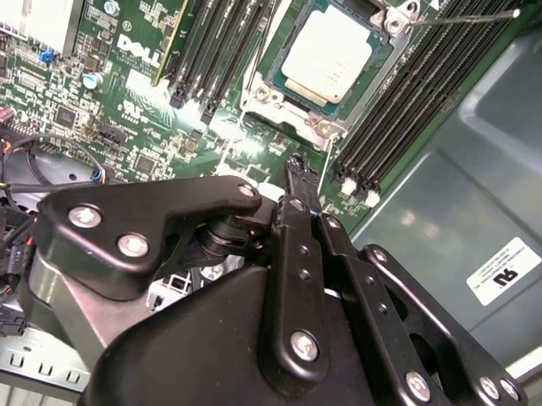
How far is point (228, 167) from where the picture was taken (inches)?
9.5
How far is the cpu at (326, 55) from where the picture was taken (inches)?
7.6
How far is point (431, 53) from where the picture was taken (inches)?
7.8
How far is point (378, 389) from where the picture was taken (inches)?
2.6
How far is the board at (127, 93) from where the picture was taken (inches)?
8.4
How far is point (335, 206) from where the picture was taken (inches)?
10.1
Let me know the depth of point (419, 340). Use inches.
4.0
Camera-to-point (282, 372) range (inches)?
2.3
